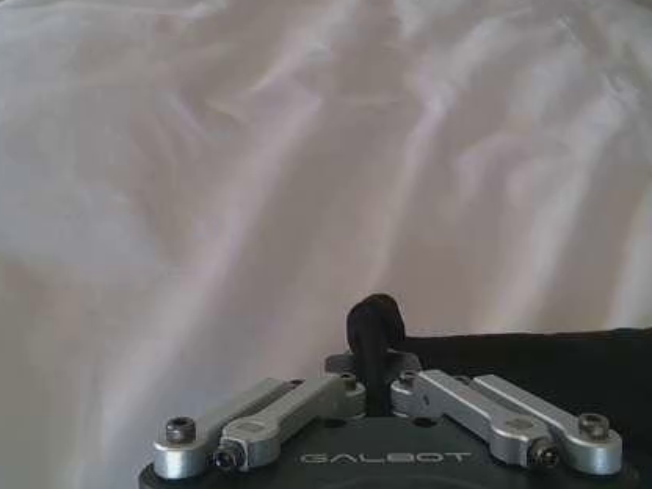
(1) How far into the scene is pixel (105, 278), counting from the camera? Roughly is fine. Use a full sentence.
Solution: Pixel (105, 278) lies at roughly 22 cm from the camera.
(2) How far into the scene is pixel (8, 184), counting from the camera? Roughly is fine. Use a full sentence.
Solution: Pixel (8, 184) lies at roughly 24 cm from the camera.
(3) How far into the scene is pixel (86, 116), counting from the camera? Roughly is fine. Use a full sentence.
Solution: Pixel (86, 116) lies at roughly 28 cm from the camera.
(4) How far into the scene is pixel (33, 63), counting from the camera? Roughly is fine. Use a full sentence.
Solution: Pixel (33, 63) lies at roughly 30 cm from the camera.
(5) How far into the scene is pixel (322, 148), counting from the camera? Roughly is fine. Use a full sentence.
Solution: Pixel (322, 148) lies at roughly 34 cm from the camera.
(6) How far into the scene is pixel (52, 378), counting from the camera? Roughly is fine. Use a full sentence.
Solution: Pixel (52, 378) lies at roughly 18 cm from the camera.
